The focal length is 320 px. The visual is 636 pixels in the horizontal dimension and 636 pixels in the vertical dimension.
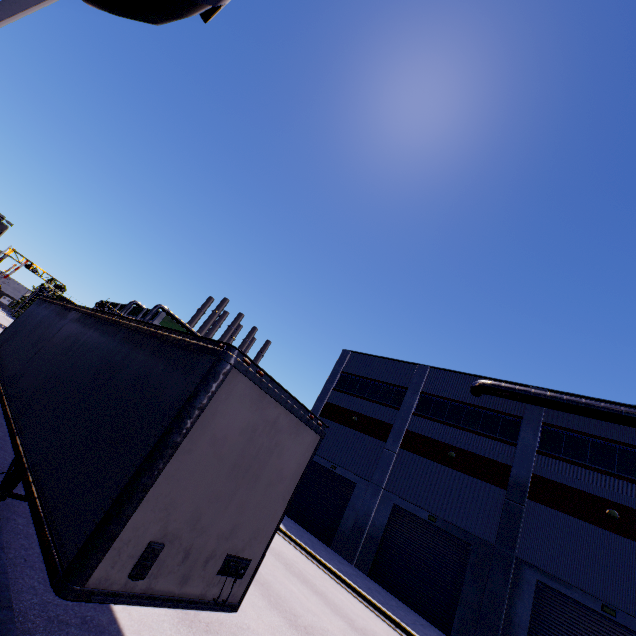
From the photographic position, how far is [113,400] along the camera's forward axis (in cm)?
479

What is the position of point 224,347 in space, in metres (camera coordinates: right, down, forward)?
(-1.24, 0.40, 4.24)

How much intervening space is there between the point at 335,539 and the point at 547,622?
11754 millimetres

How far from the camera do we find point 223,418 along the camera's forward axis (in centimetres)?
408

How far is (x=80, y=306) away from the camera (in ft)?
31.7

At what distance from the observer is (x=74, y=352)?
7100 millimetres

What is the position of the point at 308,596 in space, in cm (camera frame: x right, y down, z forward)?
(-33, 970, 1111)

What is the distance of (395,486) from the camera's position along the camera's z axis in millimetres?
22044

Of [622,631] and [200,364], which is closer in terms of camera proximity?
[200,364]

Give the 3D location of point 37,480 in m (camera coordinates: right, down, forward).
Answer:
(-3.89, 2.26, 4.43)

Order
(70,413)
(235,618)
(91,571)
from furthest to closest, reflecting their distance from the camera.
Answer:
(235,618) > (70,413) > (91,571)

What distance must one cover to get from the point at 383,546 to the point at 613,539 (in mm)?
11953

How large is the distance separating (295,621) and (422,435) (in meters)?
16.8

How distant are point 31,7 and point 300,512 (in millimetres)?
27982

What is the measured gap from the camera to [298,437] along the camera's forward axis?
5152 mm

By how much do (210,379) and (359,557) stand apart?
2238 centimetres

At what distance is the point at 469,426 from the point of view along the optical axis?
2224 cm

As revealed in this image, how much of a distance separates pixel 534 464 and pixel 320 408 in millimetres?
16148

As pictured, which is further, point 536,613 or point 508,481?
point 508,481

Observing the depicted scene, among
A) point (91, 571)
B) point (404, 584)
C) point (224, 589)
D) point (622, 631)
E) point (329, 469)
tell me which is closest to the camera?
point (91, 571)

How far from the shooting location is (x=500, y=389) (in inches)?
841

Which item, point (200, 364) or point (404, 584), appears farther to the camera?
point (404, 584)

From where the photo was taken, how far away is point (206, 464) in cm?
396
